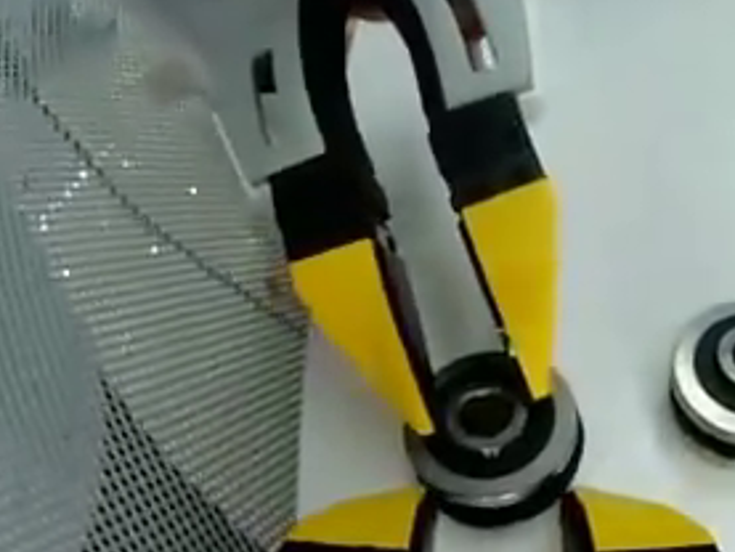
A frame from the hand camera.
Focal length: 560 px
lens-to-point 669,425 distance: 127mm
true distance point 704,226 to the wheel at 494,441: 113mm
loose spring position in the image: not in view
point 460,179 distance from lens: 121mm
